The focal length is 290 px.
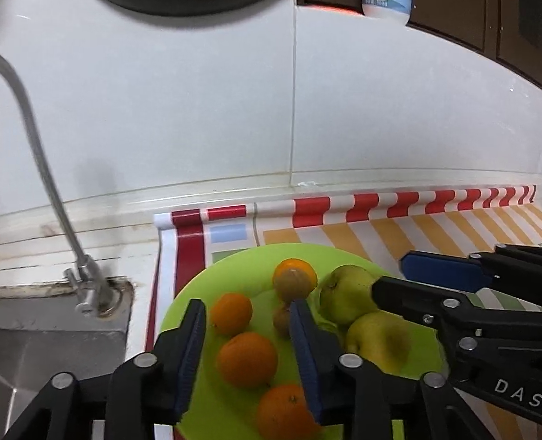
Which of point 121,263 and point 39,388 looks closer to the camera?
point 39,388

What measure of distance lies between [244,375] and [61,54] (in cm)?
31.8

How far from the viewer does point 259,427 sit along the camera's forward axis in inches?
5.38

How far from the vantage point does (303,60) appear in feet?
0.822

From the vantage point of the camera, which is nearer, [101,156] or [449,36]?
[101,156]

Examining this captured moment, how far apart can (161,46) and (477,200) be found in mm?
496

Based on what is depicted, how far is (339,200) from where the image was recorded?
325mm

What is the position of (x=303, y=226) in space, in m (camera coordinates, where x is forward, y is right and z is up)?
(0.340, 0.039, -0.008)

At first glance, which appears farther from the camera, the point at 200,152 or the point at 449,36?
the point at 449,36

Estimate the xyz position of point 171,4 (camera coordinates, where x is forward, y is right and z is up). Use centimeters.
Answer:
(17.9, -7.8, 18.3)

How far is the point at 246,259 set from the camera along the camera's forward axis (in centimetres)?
26.5

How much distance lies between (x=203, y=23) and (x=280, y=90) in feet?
0.333

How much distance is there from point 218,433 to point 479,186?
19.18 inches

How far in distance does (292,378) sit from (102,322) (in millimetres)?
192

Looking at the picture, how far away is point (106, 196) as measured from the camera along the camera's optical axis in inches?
11.23

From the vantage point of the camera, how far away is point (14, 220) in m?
0.259

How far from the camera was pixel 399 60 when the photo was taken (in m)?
0.264

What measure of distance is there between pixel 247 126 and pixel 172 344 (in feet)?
0.783

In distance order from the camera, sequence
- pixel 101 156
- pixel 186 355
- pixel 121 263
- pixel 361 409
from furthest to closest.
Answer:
pixel 121 263 → pixel 101 156 → pixel 186 355 → pixel 361 409

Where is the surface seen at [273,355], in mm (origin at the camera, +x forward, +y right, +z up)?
(173, 3, -89)

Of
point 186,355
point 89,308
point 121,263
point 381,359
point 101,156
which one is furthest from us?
point 121,263

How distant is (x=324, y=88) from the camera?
0.272m

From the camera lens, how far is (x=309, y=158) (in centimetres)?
31.8
